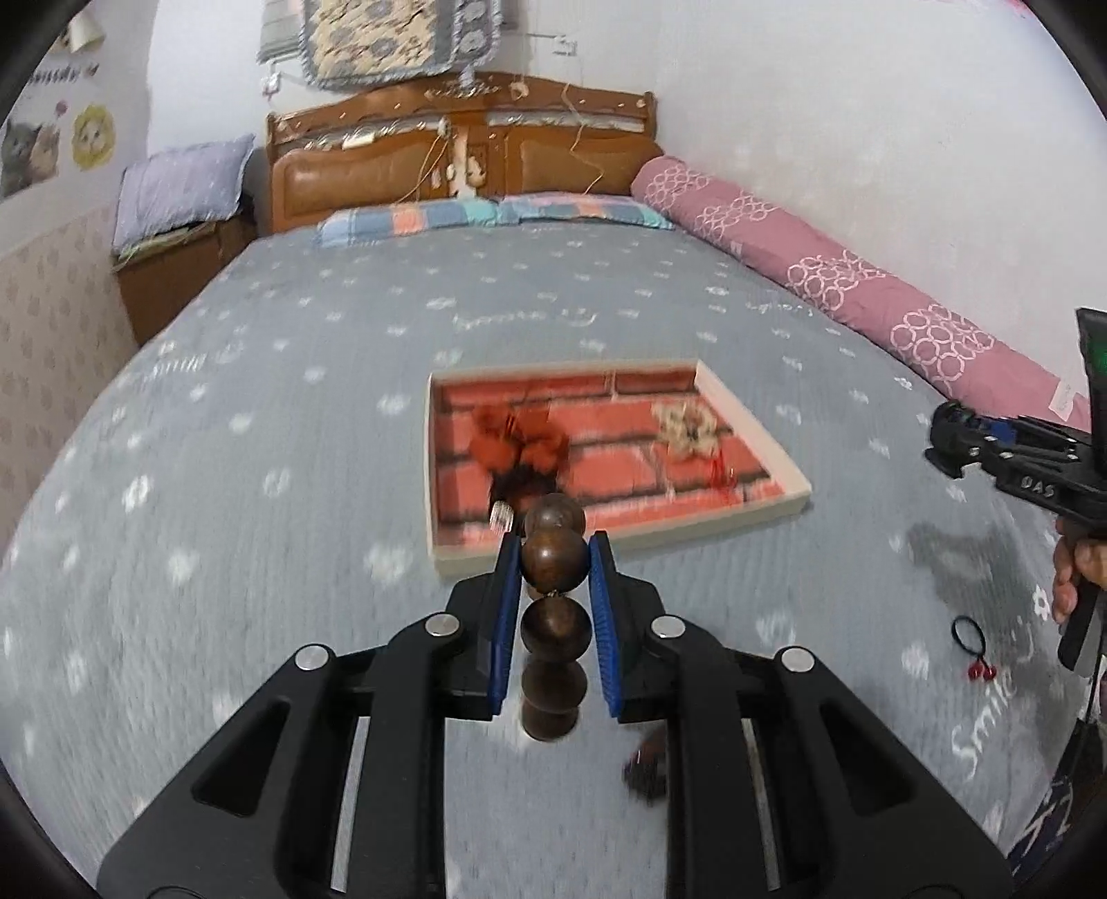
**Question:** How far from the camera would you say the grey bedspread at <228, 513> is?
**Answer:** 31.1 centimetres

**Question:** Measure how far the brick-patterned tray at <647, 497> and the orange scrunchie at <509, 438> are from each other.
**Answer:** 13.2 centimetres

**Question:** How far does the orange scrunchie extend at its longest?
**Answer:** 8.6 centimetres

